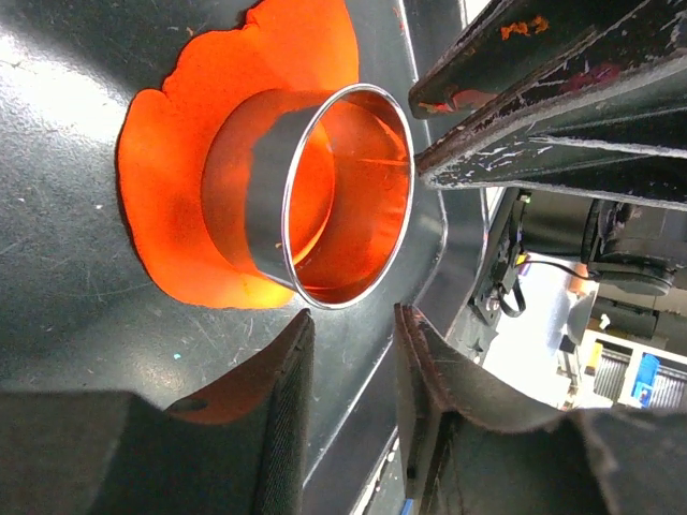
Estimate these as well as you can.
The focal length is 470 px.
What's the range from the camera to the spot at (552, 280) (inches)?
From the viewpoint of this photo, the spot at (552, 280) is 23.8 in away.

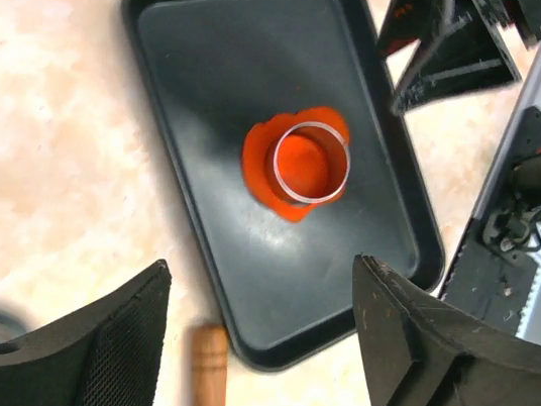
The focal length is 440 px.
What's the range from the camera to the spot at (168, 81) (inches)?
From the viewpoint of this photo, the spot at (168, 81) is 14.6 in away.

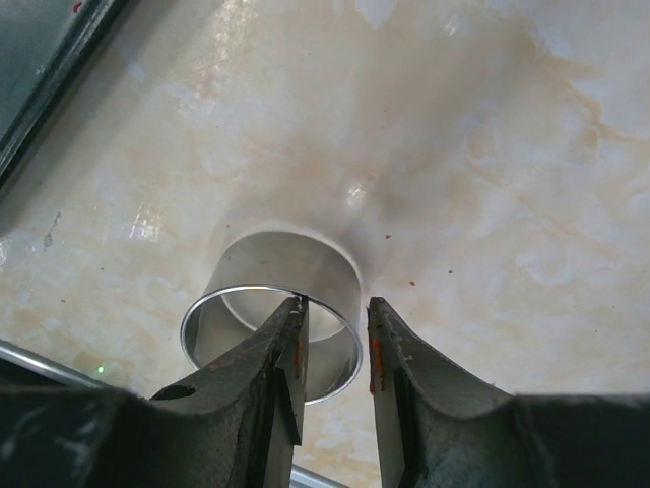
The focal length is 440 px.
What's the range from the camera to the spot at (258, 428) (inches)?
From the viewpoint of this photo, the spot at (258, 428) is 2.8 in away.

